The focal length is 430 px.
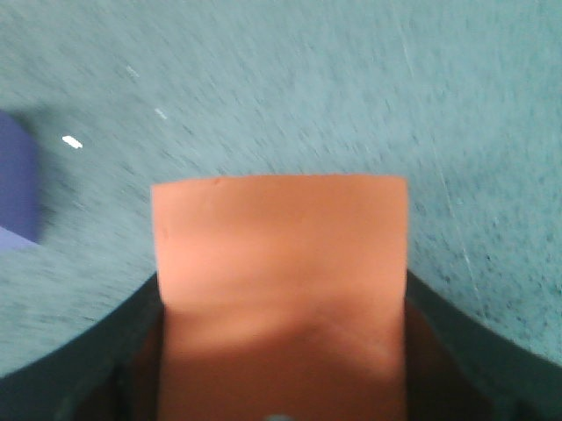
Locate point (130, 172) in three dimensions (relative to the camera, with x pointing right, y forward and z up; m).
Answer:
(-0.085, 0.241, 0.010)

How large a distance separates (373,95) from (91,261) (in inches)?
7.34

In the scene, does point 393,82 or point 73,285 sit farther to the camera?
point 393,82

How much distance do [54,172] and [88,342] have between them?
18.9cm

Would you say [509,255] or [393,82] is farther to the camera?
[393,82]

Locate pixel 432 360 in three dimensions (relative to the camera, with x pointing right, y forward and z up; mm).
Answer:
(28, 81, -32)

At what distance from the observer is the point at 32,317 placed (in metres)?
0.215

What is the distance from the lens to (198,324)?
0.090 metres

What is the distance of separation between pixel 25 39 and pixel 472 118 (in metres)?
0.278

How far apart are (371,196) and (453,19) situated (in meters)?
0.242

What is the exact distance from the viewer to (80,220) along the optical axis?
0.757 feet

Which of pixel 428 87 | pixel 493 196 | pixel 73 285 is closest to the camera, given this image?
pixel 73 285

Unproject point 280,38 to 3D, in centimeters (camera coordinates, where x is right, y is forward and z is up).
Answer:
(-0.1, 27.6, 9.8)

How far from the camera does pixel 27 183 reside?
0.737 ft

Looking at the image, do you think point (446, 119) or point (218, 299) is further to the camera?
point (446, 119)

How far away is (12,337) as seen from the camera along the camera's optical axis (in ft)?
0.694

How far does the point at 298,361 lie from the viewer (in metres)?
0.088

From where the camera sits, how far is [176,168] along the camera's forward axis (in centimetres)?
24.4

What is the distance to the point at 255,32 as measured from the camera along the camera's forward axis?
0.277m

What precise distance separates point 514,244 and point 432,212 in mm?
46

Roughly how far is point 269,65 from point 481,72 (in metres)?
0.134

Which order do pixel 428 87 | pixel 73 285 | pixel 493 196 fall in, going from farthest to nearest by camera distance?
pixel 428 87, pixel 493 196, pixel 73 285

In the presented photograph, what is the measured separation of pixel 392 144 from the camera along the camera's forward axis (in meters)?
0.254
